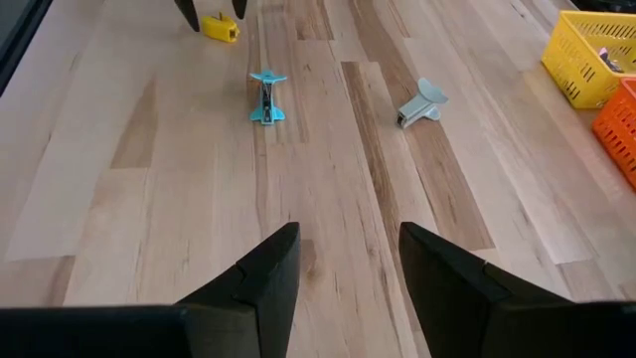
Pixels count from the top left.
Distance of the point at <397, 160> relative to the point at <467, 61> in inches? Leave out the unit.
7.6
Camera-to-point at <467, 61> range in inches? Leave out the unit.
15.4
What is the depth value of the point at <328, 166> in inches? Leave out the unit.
11.1
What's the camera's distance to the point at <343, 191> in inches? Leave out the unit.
10.6
